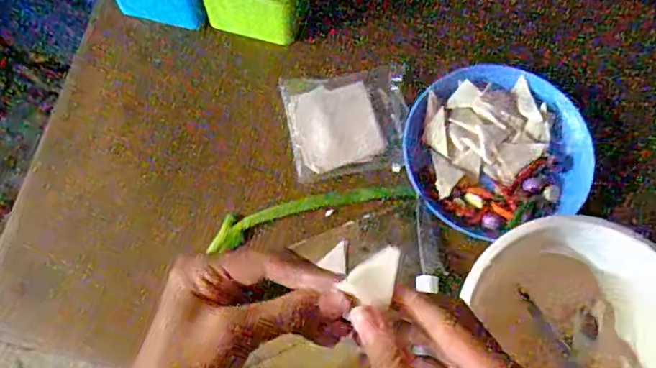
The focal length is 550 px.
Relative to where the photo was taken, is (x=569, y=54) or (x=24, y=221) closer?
(x=569, y=54)

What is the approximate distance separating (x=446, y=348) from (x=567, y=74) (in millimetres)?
515

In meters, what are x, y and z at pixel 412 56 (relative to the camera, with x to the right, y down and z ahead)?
(0.108, -0.164, 0.703)

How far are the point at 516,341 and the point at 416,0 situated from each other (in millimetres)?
425

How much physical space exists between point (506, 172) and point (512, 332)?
188 mm

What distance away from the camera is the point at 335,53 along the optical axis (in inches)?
27.60

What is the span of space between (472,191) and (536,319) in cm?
16.1

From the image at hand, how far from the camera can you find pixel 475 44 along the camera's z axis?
2.290 ft

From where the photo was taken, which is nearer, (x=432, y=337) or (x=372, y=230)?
(x=432, y=337)

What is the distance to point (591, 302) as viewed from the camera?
2.031ft

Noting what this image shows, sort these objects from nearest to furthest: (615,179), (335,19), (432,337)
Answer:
(432,337), (615,179), (335,19)

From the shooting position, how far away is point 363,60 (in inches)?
27.74

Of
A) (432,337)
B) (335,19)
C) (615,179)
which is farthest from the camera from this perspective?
(335,19)

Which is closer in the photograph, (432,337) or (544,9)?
(432,337)

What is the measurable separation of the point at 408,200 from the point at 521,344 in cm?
20.0

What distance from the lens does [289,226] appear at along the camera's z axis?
647 millimetres

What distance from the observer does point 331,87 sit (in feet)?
2.307

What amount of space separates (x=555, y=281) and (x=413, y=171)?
0.665ft

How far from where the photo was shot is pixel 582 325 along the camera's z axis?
60.9cm

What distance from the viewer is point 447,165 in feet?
2.171

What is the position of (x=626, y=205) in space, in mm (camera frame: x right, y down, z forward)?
(331, 24, 607)

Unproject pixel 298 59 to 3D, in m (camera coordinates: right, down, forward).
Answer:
(-0.038, -0.158, 0.696)

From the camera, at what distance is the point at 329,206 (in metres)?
0.660
